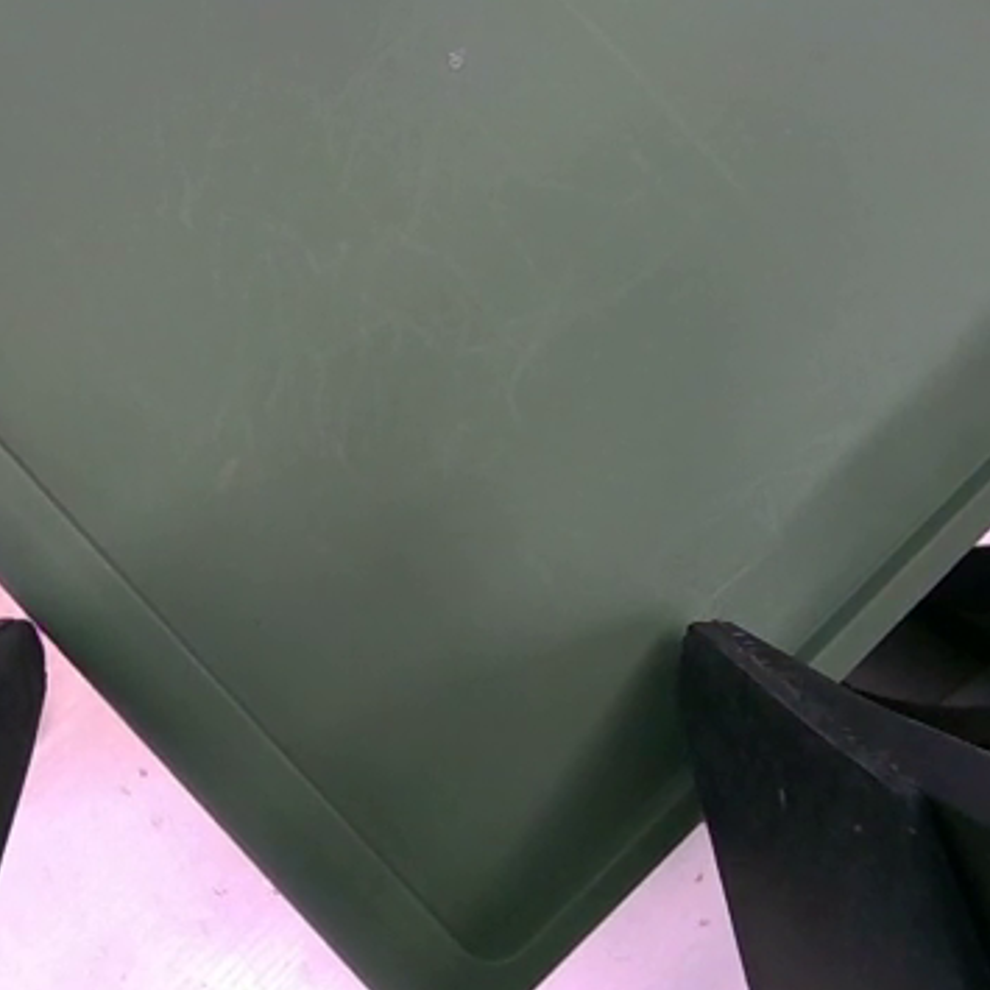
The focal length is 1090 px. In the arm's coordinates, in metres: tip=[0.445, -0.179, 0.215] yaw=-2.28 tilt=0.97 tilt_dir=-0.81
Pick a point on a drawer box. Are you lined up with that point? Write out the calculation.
Drawer box: at (422, 316)
Spot straight below the gripper: (357, 644)
Error right in the image ≈ 0.008 m
Error up in the image ≈ 0.043 m
Image right, in the arm's axes = (cos(yaw), sin(yaw)) = (cos(-2.28), sin(-2.28)) = (-0.651, -0.759)
Image up, in the arm's axes = (-sin(yaw), cos(yaw)) = (0.759, -0.651)
Move = error right · image right + error up · image up = 0.008 · (-0.651, -0.759) + 0.043 · (0.759, -0.651) = (0.027, -0.034) m
New position = tip + move = (0.445, -0.179) + (0.027, -0.034) = (0.472, -0.213) m
Distance to move = √(0.027² + (-0.034)²) = 0.043 m
Lined up (within 0.02 m)? 0.043 ≥ 0.02, so no
